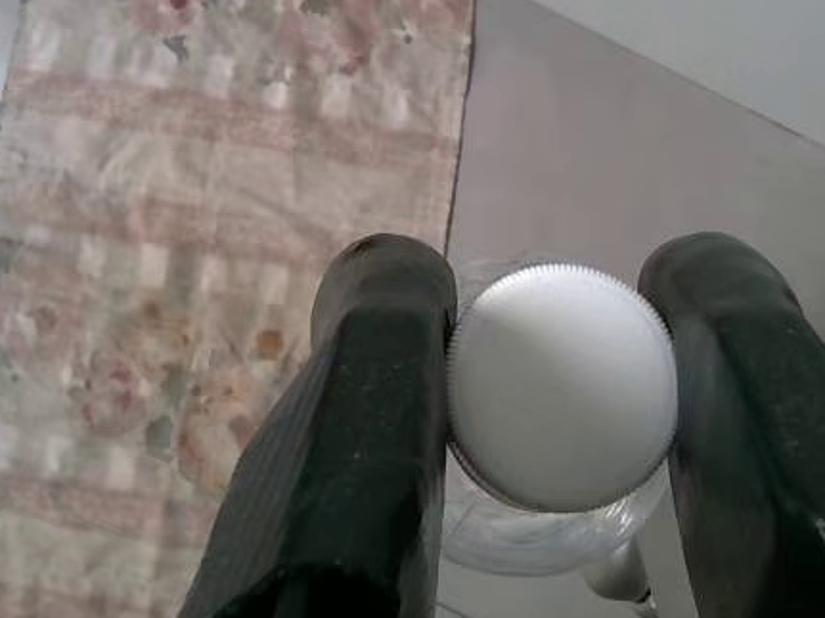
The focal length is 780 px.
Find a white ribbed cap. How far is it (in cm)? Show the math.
Location: (561, 362)
Edges: (562, 264), (562, 509)
Size in pixels = 509 − 264 = 245 px
Physical size ≈ 2.6 cm
Depth = focal length × physical size ÷ size in pixels = 780 × 2.6 ÷ 245 = 8.3 cm
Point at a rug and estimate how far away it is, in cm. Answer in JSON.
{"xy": [226, 110], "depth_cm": 66.3}
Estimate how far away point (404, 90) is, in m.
0.661
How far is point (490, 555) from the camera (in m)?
0.103
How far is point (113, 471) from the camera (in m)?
0.663
